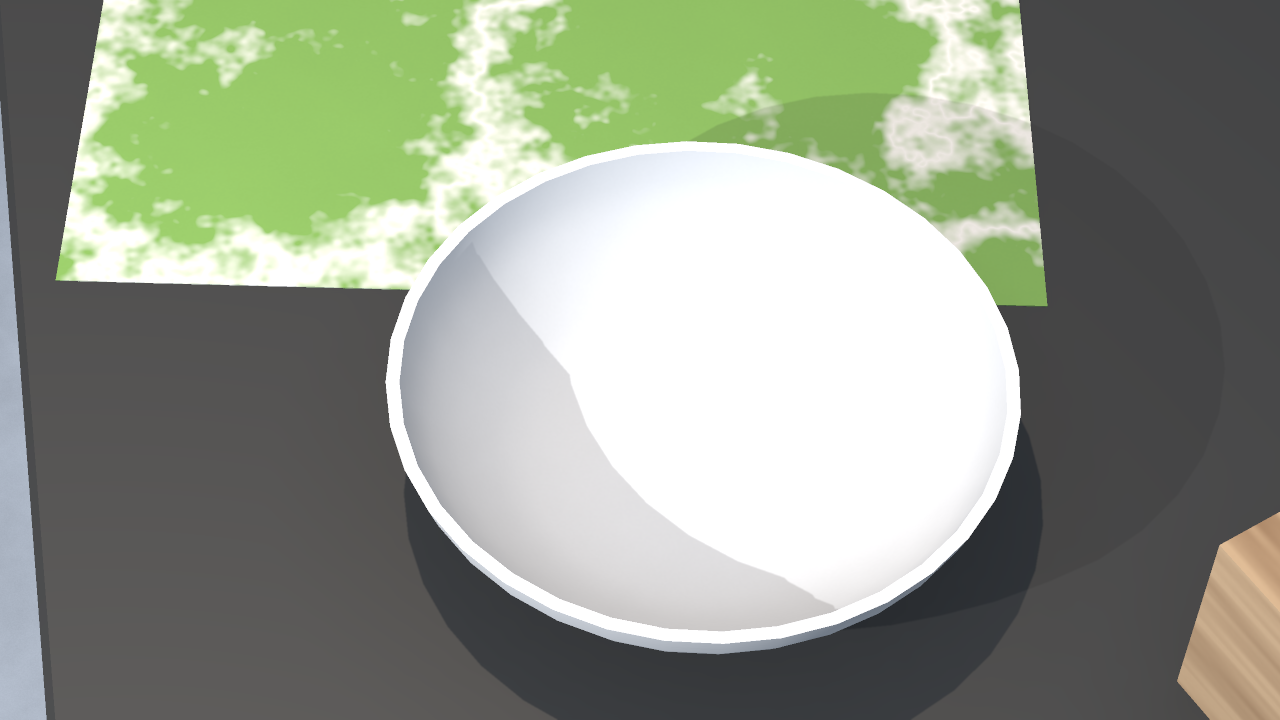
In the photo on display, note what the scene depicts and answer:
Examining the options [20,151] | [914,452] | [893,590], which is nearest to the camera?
[893,590]

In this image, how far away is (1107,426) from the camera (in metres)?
0.696

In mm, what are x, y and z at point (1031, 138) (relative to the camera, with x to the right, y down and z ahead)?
(98, -55, 751)

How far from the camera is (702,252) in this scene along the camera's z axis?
0.707 meters

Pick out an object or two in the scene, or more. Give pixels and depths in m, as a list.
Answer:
- bowl (703,396): 0.692 m

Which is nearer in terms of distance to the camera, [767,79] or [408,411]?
[408,411]

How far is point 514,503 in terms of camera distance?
0.668 meters

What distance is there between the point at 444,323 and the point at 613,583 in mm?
72

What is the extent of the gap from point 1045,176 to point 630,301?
0.373 ft

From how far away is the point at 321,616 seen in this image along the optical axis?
657 millimetres

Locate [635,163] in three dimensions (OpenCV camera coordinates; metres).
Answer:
(-0.001, -0.046, 0.699)

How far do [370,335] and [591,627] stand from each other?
0.388ft

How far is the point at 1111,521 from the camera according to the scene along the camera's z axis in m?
0.679

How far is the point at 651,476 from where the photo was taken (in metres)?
0.678

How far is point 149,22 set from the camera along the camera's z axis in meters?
0.767

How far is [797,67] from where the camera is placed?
0.764 meters

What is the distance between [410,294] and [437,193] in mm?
69

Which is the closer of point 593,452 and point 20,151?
point 593,452
